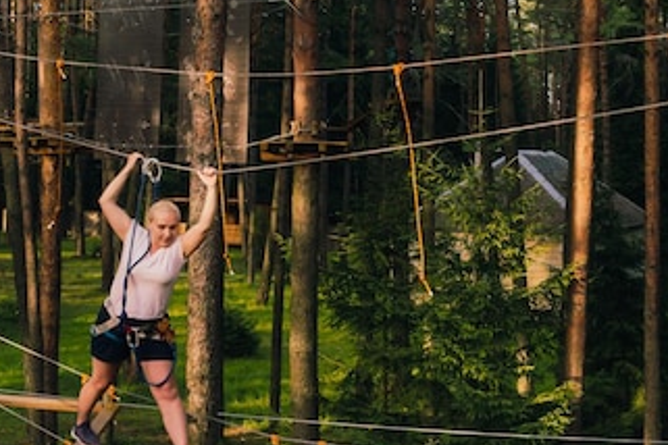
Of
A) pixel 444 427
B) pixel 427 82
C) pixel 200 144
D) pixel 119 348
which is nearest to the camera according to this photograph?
pixel 119 348

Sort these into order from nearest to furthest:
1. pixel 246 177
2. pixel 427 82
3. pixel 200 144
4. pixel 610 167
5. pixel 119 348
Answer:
1. pixel 119 348
2. pixel 200 144
3. pixel 427 82
4. pixel 246 177
5. pixel 610 167

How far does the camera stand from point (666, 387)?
20.3 meters

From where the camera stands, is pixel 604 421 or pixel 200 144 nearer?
pixel 200 144

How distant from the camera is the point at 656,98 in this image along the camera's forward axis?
46.6 feet

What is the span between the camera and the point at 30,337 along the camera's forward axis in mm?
14400

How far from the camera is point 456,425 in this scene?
12.7 meters

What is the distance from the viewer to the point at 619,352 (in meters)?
20.0

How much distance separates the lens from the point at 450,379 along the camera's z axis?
12492 mm

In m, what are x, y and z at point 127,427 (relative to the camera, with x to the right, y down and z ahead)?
(-3.83, 3.81, 20.71)

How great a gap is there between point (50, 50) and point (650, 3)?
7.78m

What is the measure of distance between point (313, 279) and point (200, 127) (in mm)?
2824

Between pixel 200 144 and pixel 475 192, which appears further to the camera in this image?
pixel 475 192

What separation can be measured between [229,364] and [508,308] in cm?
1256

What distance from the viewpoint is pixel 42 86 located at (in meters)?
13.8

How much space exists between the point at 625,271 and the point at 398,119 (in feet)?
25.1

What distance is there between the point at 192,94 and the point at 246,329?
14.6m

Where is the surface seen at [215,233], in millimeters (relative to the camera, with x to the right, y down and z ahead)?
(-1168, 113, 10986)

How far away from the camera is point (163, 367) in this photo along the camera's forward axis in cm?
701

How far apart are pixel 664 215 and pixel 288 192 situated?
33.6 ft

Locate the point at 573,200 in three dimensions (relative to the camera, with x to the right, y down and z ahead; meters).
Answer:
(3.00, -0.27, 14.06)

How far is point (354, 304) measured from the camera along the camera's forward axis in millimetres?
13331

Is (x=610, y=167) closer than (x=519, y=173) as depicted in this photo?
No
